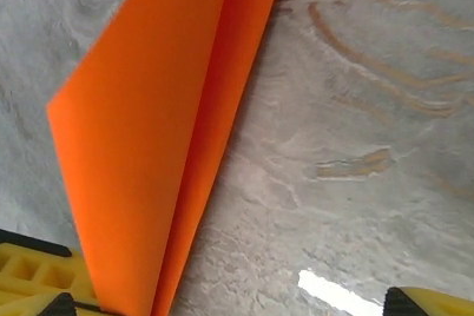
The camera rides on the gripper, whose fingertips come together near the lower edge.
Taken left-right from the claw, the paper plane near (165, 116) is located 1.8 centimetres left.
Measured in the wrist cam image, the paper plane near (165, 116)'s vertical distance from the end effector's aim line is 2.1 centimetres up.
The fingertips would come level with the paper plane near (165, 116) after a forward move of 5.3 centimetres.
